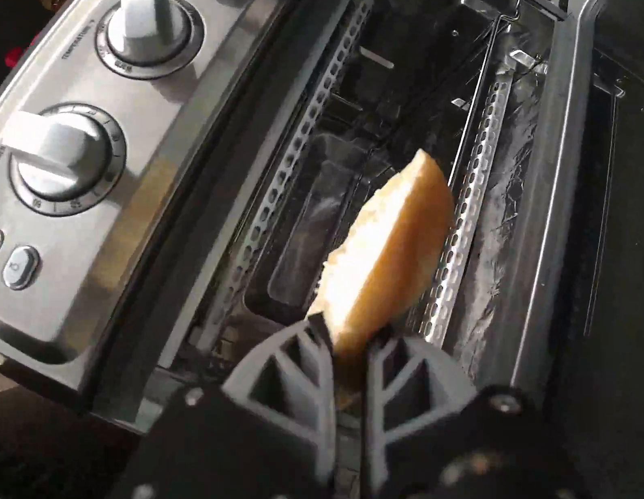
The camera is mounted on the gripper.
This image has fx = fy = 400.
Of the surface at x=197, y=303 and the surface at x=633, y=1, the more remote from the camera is the surface at x=633, y=1.
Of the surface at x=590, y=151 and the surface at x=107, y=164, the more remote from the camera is the surface at x=590, y=151.
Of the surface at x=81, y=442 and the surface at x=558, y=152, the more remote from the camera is the surface at x=558, y=152.
